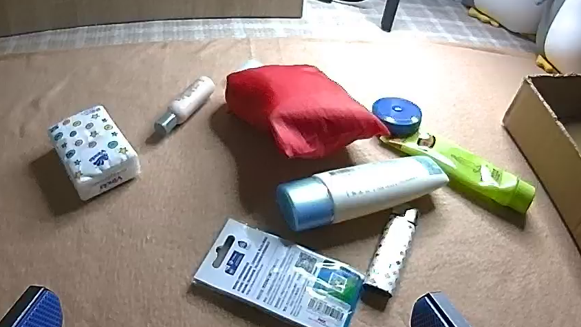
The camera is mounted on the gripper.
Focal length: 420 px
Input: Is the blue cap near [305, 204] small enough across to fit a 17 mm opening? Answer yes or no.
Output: no
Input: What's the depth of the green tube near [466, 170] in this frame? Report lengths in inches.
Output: It's 13.6 in away.
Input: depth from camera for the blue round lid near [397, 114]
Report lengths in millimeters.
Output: Roughly 379 mm.
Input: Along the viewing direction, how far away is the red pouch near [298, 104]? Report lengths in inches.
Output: It's roughly 13.1 in from the lens.
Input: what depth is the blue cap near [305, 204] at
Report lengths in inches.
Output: Depth: 11.7 in.
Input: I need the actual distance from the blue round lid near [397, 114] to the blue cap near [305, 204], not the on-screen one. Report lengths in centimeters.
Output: I'd say 15.1 cm.
